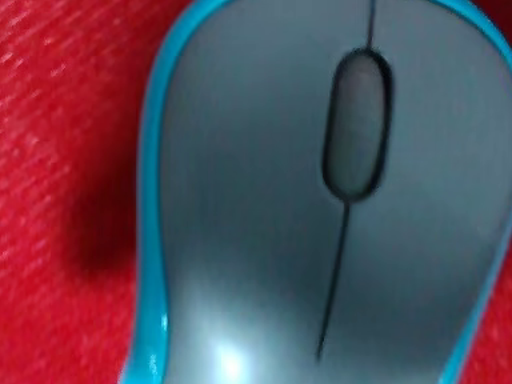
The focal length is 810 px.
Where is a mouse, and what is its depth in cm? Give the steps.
Location: (335, 132)
Edges: (138, 223), (504, 255)
Apparent span = √((504 - 138)² + (255 - 223)²) = 367 px
Physical span ≈ 5.5 cm
Distance from the camera = focal length · physical span / apparent span = 810 · 5.5 / 367 = 12.1 cm
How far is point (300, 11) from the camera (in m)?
0.112
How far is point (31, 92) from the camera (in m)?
0.141
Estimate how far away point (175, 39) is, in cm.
11.9
